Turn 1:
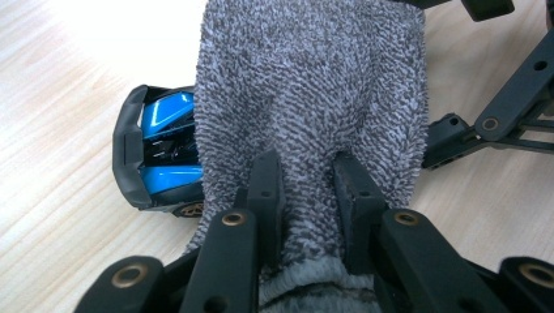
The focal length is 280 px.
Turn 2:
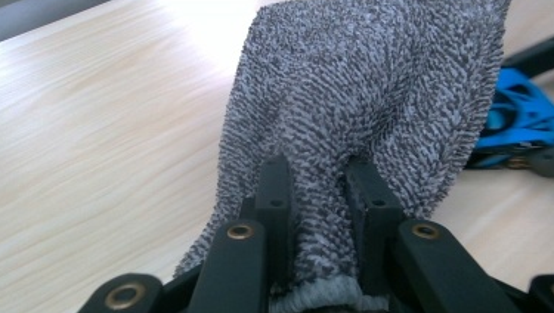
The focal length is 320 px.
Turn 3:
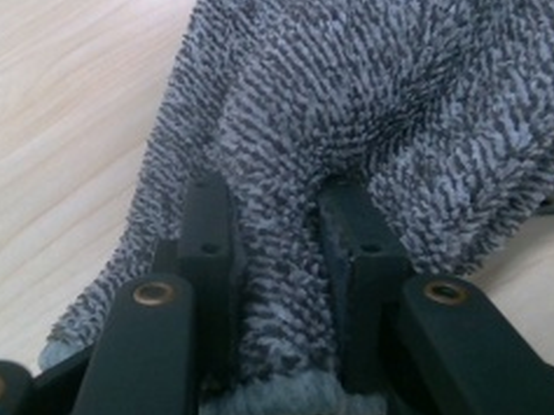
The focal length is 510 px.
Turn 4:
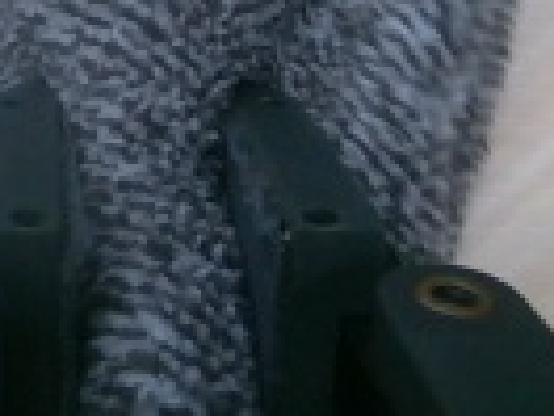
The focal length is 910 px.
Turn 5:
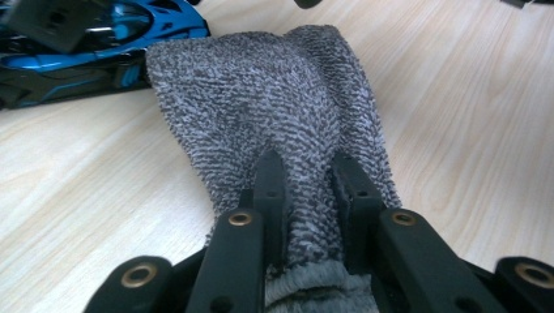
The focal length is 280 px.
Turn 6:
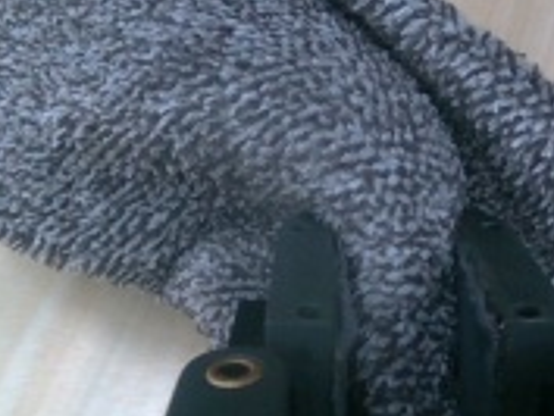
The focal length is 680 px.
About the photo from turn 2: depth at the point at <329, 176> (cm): 8.9
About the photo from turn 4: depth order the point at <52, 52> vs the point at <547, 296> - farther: point at <547, 296>
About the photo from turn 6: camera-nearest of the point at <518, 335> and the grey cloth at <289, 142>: point at <518, 335>
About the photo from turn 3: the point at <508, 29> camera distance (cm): 10.3
